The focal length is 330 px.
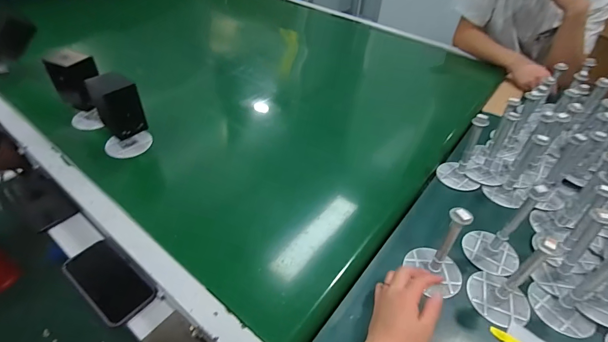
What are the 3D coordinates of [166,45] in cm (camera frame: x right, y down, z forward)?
(-89.8, -81.7, 211.3)

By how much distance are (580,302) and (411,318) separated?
0.33 m

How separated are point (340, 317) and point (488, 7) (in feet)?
3.96

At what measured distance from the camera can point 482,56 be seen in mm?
1190

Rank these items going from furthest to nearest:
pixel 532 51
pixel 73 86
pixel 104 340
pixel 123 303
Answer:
pixel 532 51
pixel 104 340
pixel 73 86
pixel 123 303

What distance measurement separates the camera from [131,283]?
62.5 cm

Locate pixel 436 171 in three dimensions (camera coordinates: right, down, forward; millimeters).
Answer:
(307, 2, 758)

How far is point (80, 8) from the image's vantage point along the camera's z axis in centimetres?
162.5

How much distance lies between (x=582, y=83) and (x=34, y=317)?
186.3 cm

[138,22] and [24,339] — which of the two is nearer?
[24,339]

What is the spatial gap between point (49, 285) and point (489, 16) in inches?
75.92

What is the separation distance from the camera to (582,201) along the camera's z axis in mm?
594

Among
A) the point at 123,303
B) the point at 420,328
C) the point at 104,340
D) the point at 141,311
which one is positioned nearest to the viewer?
the point at 420,328

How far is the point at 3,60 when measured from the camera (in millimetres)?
858

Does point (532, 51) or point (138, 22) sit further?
point (138, 22)

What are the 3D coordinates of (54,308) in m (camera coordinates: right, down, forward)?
(-0.912, 0.502, 1.173)

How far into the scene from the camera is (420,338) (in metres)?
0.42

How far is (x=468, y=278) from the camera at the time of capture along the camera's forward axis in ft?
1.81

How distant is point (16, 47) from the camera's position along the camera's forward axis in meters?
0.88

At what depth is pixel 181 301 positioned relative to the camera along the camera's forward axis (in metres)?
0.47

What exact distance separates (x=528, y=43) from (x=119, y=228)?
1415mm

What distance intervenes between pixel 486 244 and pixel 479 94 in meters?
0.85
